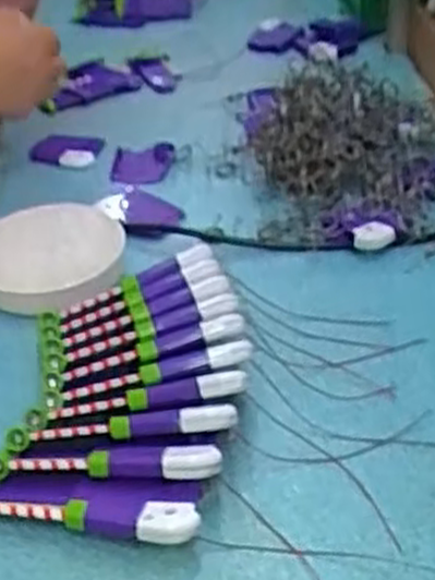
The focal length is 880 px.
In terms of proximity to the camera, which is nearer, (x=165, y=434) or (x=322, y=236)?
(x=165, y=434)

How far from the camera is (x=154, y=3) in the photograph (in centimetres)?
125.5

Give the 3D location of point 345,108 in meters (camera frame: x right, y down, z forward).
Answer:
(0.113, -0.160, 0.788)

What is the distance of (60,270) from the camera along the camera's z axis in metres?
0.59

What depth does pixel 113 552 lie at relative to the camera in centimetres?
42.8

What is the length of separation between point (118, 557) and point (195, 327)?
0.14 m

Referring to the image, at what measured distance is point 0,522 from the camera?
441mm

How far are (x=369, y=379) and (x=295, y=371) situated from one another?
0.147 ft

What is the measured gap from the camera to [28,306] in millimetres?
591

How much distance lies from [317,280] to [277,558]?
26.3cm

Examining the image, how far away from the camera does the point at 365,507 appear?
0.45 metres

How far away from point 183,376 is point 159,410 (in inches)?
0.99

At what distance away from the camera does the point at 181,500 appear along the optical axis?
1.419ft

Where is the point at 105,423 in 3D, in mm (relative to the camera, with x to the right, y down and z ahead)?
(-60, 72, 466)

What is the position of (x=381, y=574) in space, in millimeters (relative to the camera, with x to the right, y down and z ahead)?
(78, 135, 410)

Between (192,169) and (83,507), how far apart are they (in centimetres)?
43.0

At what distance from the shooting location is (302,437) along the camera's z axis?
0.49 meters

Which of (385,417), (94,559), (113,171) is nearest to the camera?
(94,559)

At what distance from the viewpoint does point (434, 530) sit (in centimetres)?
43.4

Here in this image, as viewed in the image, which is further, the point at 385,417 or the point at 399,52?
the point at 399,52

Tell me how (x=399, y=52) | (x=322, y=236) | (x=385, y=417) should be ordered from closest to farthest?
(x=385, y=417) < (x=322, y=236) < (x=399, y=52)

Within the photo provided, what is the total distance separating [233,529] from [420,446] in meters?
0.12
